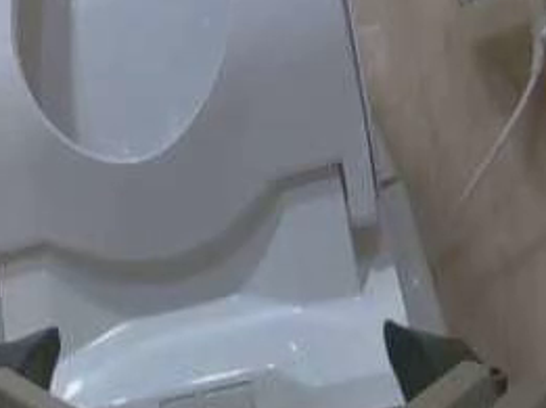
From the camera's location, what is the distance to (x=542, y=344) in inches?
31.95

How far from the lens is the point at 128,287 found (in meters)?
0.57

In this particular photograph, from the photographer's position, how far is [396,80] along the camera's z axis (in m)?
0.85

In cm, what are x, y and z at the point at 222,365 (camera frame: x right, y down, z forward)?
(-4.0, 9.0, 51.6)

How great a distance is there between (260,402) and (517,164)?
0.47 meters

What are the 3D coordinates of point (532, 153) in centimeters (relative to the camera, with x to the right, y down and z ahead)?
(30.0, -4.6, 82.7)

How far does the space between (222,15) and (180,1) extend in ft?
0.15

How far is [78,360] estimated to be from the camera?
1.850ft

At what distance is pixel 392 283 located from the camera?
1.756 feet

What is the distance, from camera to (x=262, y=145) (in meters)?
0.54

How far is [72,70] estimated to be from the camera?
62.4cm

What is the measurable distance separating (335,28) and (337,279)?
146 millimetres

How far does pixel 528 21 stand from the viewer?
83.2 centimetres

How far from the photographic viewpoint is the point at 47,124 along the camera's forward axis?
1.794 feet

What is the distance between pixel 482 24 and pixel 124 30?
1.474ft

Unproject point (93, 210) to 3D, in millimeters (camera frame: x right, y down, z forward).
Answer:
(-149, 3, 546)

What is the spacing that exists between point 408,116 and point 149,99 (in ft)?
1.19

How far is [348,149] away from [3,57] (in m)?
0.30
